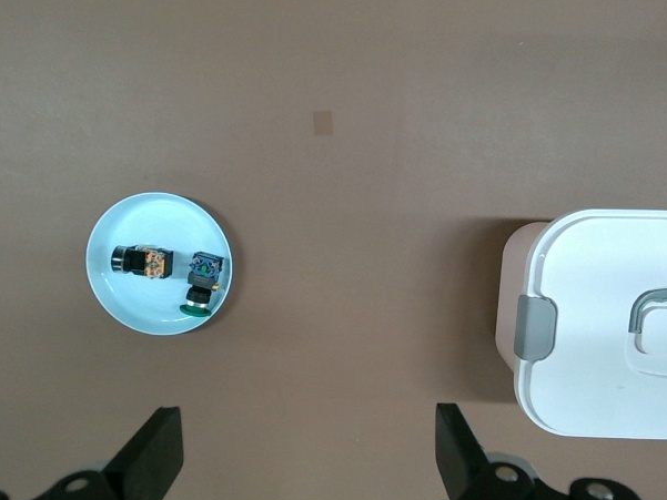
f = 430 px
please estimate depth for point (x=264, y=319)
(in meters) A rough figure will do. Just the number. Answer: 0.58
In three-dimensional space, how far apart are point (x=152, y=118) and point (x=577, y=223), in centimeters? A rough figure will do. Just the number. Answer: 50
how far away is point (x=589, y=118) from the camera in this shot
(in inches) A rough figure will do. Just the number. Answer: 21
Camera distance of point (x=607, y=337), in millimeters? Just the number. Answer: 420
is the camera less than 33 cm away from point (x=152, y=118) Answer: No
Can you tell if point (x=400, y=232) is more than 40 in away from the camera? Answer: No
